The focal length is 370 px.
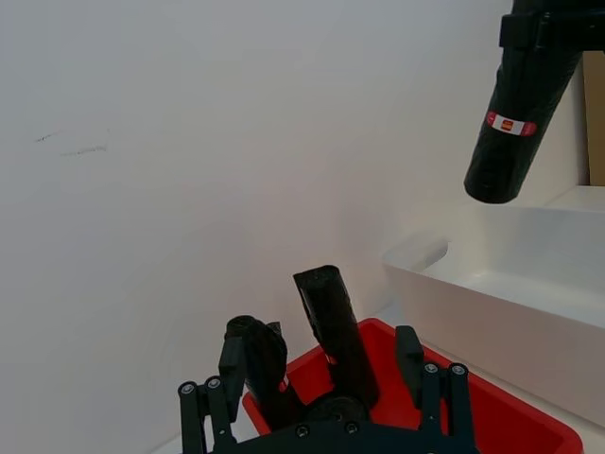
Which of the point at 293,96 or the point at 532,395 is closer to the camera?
the point at 532,395

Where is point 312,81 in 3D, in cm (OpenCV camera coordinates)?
(1.1, -18.0, 48.0)

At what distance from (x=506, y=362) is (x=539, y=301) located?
173mm

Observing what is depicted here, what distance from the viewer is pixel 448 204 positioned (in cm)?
61.8

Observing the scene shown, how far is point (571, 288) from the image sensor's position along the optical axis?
47.9 cm

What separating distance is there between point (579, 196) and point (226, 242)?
701 millimetres

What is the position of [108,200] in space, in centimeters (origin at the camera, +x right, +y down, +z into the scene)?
(-20.8, -2.3, 39.3)

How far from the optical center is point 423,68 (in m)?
0.56

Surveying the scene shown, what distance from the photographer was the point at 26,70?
0.35 metres

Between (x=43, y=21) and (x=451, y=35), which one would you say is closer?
(x=43, y=21)

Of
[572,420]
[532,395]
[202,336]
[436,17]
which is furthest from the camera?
[436,17]

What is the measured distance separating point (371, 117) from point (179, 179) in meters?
0.28

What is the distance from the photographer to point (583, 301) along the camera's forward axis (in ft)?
1.52

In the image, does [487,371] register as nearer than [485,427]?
No

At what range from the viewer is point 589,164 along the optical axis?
78.6cm

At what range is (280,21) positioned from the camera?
17.72 inches

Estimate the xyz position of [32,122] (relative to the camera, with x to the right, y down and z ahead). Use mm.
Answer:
(-262, -96, 356)

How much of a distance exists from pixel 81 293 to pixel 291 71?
1.155 feet

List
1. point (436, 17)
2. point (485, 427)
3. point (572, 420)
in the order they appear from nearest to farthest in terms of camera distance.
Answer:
point (485, 427)
point (572, 420)
point (436, 17)

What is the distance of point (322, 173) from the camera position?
1.655ft

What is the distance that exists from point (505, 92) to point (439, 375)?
0.614 feet

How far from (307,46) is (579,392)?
1.515 feet

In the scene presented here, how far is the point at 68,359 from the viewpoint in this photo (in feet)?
1.29
